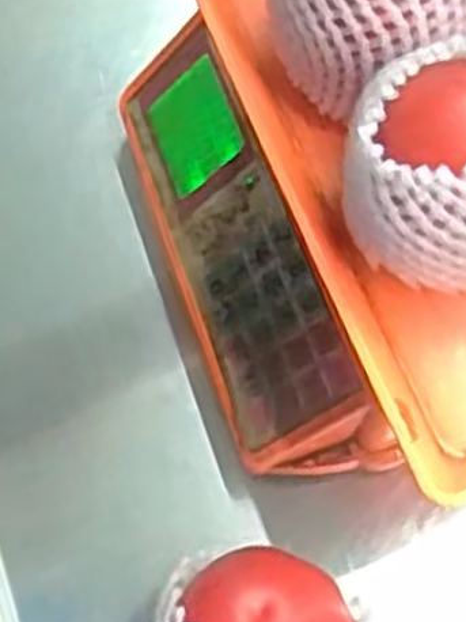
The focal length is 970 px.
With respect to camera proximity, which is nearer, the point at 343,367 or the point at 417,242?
the point at 417,242

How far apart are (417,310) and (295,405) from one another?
79mm

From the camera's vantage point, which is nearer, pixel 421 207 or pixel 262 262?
pixel 421 207

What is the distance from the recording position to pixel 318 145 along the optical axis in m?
0.388

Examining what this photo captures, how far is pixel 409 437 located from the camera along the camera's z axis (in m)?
0.349

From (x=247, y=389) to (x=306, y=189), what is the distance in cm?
10.2

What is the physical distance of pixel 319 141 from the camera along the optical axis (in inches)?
15.25

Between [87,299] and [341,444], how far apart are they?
364 mm

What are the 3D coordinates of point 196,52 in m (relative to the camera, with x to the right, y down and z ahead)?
(-0.018, -0.127, 0.462)

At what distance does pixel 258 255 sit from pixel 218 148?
0.058m

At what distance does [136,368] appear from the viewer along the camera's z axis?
79.3 cm

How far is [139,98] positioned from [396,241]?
208mm

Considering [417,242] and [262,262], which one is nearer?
[417,242]

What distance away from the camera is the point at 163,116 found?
1.574 ft

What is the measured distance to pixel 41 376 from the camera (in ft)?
2.613

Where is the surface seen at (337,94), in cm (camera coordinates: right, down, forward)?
(4.2, -8.7, 37.9)

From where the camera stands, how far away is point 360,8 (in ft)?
1.112

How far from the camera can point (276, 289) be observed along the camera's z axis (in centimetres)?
43.1

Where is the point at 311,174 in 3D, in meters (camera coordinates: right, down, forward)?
(0.032, -0.055, 0.387)

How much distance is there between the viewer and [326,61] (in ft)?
1.201

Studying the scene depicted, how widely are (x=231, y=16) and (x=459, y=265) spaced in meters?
0.172
